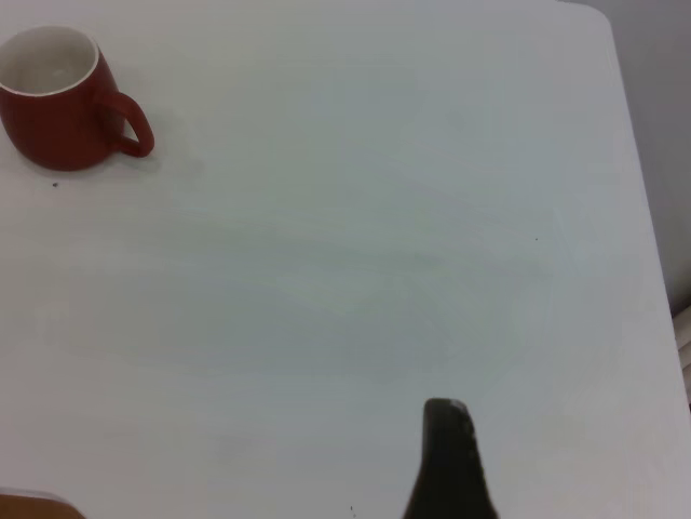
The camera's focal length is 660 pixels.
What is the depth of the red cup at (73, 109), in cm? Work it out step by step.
Physical span ~ 10.6 cm
Opposite edges: (57, 27), (85, 167)
Apparent span = sqrt((85 - 57)**2 + (167 - 27)**2) = 143 px
Depth = focal length * physical span / apparent span = 660 * 10.6 / 143 = 48.9 cm
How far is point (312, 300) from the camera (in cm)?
50.3
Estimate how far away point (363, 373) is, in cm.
47.6
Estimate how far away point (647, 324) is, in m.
0.514
